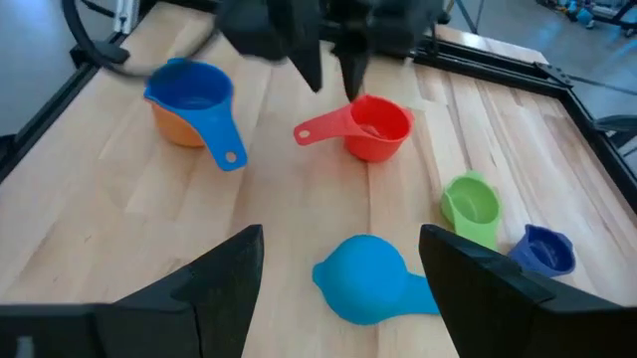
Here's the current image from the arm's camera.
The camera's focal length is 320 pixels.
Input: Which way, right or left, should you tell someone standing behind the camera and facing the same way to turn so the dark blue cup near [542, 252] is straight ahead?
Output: right
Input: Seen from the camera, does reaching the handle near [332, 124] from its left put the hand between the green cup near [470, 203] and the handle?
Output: no
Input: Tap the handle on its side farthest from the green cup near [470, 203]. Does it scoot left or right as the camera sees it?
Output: right
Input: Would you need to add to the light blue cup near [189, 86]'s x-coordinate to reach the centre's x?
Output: yes
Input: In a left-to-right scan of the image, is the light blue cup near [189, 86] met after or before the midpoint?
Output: before
